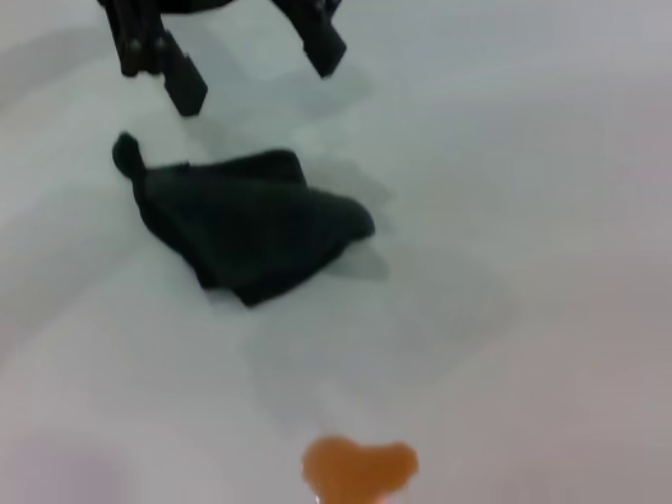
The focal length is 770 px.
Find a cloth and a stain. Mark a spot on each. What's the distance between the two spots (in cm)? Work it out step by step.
Cloth: pixel (254, 230), depth ≈ 37.7 cm
Stain: pixel (347, 472), depth ≈ 30.2 cm
Offset across the image ≈ 9.9 cm
Depth offset = 37.7 − 30.2 = 7.5 cm
Distance = √(offset across the image² + depth offset²) = √(9.9² + 7.5²) = 12.4 cm
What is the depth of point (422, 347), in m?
0.346
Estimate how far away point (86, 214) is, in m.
0.420
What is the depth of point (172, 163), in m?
0.449
